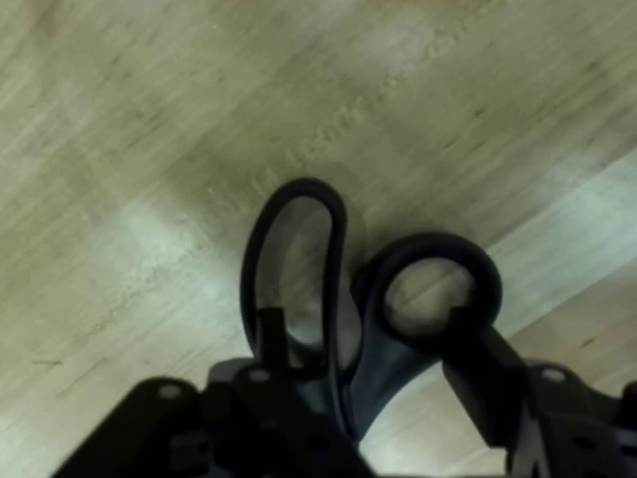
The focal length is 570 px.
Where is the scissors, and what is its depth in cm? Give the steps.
Position in the image: (346, 391)
Endpoints: (262, 210), (436, 363)
Apparent span = √((436 − 262)² + (363 − 210)²) = 232 px
Actual span ≈ 7.1 cm
Depth = focal length × actual span ÷ apparent span = 570 × 7.1 ÷ 232 = 17.4 cm
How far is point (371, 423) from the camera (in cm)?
18.8
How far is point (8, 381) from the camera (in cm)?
20.8
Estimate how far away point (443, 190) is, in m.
0.168
